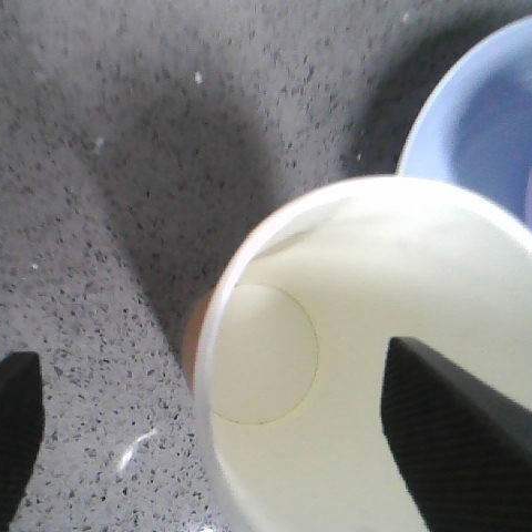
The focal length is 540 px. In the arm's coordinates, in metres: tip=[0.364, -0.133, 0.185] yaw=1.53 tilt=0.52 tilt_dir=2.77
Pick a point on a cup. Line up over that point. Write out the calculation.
Cup: at (367, 261)
Where the gripper would land: (211, 378)
Offset right in the image ~ 0.057 m
Offset up in the image ~ 0.029 m
Image right, in the arm's axes = (cos(yaw), sin(yaw)) = (cos(1.53), sin(1.53)) = (0.041, 0.999)
Image up, in the arm's axes = (-sin(yaw), cos(yaw)) = (-0.999, 0.041)
Move = offset right * image right + offset up * image up = 0.057 * (0.041, 0.999) + 0.029 * (-0.999, 0.041) = (-0.027, 0.058) m
Target = tip + move = (0.364, -0.133) + (-0.027, 0.058) = (0.337, -0.075) m
Length of the move = sqrt((-0.027)**2 + 0.058**2) = 0.064 m
Lined up already (within 0.02 m)? 0.064 >= 0.02, so no
